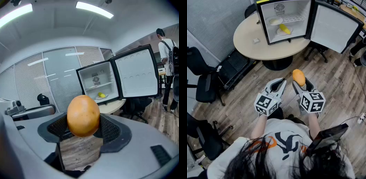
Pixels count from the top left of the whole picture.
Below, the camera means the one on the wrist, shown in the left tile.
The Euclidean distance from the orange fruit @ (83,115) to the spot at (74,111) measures 15 mm.
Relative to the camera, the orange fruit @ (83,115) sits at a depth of 73 mm.
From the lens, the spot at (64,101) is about 1398 mm away.
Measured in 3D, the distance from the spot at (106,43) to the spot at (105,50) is 405 mm.
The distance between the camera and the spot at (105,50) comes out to 2306 mm.
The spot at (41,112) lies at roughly 75 mm from the camera.
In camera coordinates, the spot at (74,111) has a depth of 77 mm.
